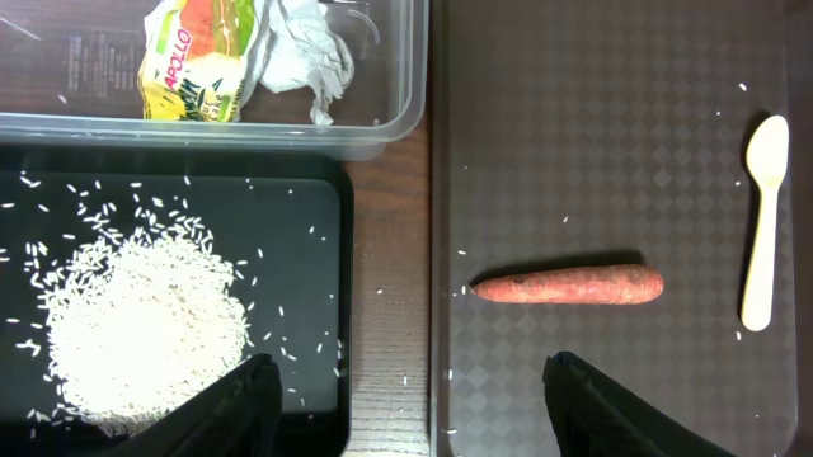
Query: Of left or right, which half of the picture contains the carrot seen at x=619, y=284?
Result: Right
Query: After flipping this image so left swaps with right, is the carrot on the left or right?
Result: Left
